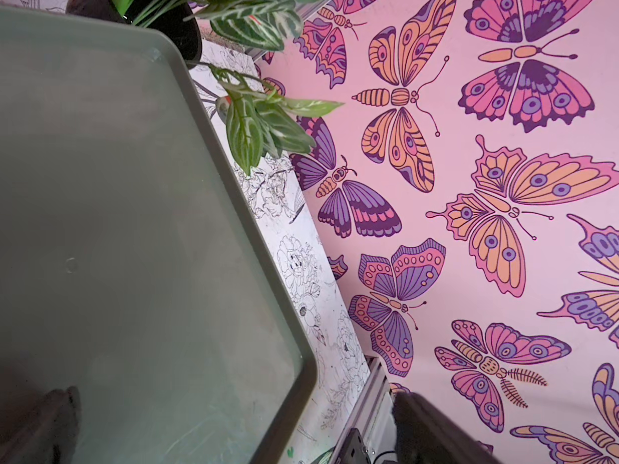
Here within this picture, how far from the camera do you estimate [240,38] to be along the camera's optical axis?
21.8 centimetres

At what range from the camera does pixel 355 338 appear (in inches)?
29.64

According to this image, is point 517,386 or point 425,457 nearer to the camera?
point 425,457

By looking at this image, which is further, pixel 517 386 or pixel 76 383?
pixel 517 386

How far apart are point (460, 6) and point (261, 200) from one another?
440 mm

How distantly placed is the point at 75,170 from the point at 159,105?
0.057 metres

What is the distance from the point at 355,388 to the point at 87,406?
25.86 inches

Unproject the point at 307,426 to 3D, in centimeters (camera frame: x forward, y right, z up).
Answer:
(52.2, -0.8, -27.1)

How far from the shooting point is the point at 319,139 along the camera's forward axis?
74.7 cm

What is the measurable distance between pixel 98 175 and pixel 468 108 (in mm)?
651

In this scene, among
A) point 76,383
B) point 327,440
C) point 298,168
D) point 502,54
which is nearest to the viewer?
point 76,383

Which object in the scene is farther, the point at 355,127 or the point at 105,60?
the point at 355,127

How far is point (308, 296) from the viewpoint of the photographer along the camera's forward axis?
636 millimetres

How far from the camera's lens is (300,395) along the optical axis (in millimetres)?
160

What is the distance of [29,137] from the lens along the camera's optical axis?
95mm

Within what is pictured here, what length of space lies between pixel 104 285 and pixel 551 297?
72.7 cm

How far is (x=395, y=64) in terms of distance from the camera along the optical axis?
2.163 ft

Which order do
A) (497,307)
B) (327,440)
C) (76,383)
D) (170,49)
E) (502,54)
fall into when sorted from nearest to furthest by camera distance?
1. (76,383)
2. (170,49)
3. (327,440)
4. (502,54)
5. (497,307)

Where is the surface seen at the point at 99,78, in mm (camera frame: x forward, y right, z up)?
(124, -88, 60)

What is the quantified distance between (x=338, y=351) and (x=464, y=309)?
250 mm

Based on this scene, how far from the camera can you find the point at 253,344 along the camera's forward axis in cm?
15.0

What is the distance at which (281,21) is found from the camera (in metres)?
0.227

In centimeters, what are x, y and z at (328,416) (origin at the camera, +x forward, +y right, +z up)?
(57.7, 2.4, -28.1)
